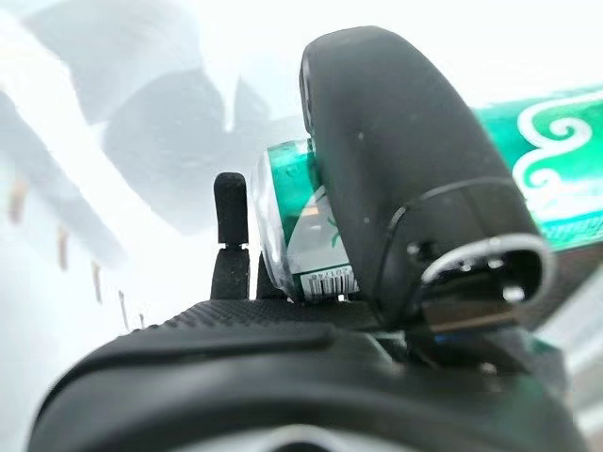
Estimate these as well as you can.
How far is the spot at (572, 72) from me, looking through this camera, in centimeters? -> 17.0 centimeters
